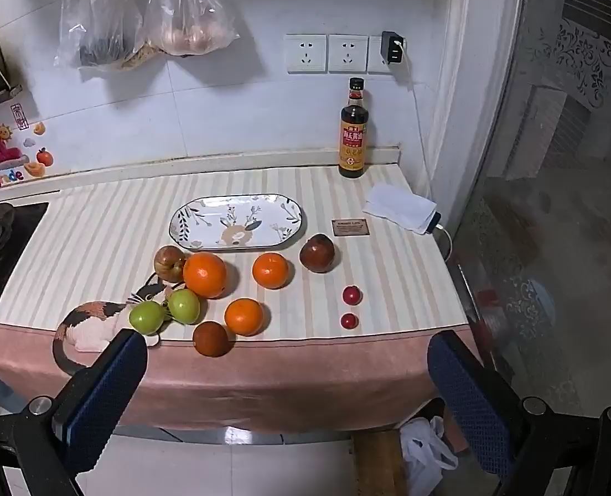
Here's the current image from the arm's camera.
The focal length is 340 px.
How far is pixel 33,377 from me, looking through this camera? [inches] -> 18.8 inches
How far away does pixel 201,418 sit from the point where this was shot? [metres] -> 0.563 metres
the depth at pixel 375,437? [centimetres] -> 93.2 centimetres
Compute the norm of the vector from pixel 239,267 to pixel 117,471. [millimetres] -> 1054 millimetres
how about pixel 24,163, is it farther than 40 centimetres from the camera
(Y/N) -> Y
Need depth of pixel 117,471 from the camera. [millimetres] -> 951 millimetres
